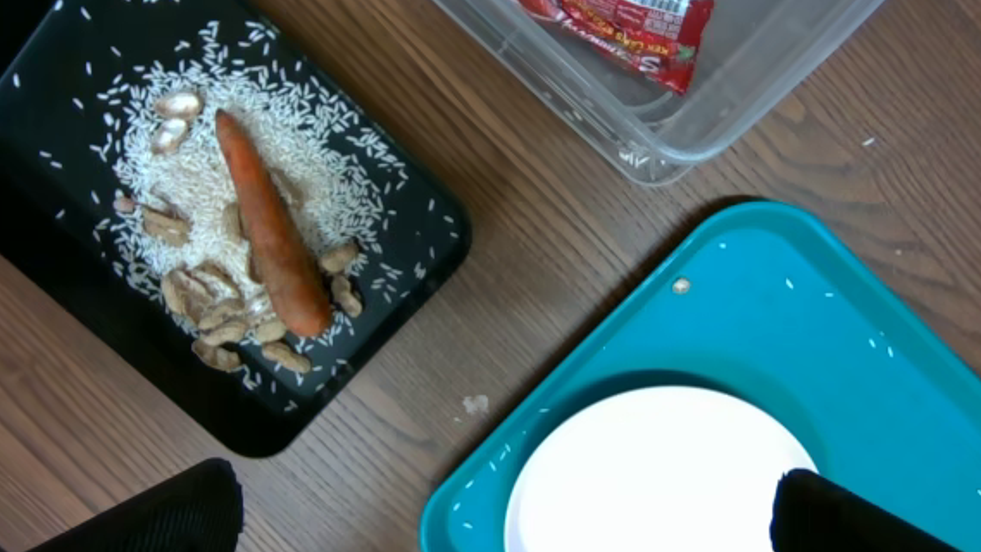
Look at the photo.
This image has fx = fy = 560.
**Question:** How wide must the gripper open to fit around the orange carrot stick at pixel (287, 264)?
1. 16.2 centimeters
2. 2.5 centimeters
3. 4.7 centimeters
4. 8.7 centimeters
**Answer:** 2. 2.5 centimeters

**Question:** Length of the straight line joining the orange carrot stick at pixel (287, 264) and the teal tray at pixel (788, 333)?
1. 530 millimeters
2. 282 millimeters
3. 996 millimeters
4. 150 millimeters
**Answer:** 2. 282 millimeters

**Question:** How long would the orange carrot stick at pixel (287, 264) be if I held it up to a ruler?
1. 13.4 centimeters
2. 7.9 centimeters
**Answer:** 1. 13.4 centimeters

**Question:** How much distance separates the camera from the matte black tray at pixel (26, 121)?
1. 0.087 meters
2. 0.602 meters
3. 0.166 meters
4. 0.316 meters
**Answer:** 4. 0.316 meters

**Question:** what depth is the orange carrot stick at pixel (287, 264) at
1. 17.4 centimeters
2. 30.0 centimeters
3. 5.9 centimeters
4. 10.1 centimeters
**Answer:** 2. 30.0 centimeters

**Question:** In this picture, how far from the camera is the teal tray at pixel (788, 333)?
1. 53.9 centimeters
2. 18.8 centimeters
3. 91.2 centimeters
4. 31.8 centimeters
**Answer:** 4. 31.8 centimeters

